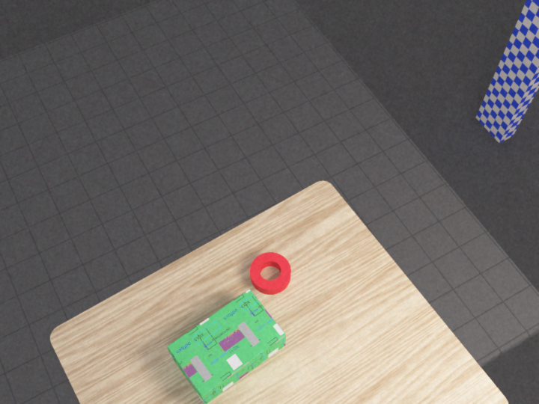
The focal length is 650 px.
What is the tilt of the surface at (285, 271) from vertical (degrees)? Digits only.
89
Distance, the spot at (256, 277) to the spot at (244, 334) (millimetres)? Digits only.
103
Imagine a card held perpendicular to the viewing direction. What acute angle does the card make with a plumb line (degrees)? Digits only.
59
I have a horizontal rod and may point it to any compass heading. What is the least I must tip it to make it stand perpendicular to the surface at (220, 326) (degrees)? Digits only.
90
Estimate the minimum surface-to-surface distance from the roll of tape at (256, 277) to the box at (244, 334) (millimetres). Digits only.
20
